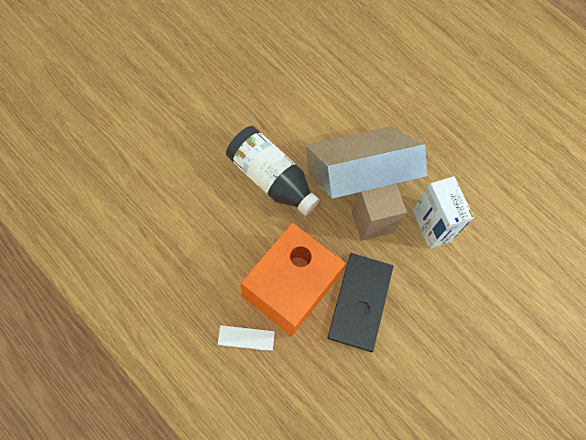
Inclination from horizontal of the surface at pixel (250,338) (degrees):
0°
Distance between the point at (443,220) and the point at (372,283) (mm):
126 millimeters
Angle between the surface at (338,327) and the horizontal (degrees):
0°
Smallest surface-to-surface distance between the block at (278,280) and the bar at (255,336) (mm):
10 millimeters
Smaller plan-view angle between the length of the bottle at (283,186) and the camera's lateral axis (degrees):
44°
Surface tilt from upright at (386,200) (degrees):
90°
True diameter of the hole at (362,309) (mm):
21 millimeters
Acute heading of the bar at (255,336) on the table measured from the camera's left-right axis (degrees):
5°
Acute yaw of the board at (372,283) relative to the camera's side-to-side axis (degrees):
74°
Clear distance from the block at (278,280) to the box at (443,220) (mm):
134 millimeters
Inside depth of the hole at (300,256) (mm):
45 millimeters
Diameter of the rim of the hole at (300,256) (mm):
27 millimeters
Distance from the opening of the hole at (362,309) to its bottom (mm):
4 millimeters
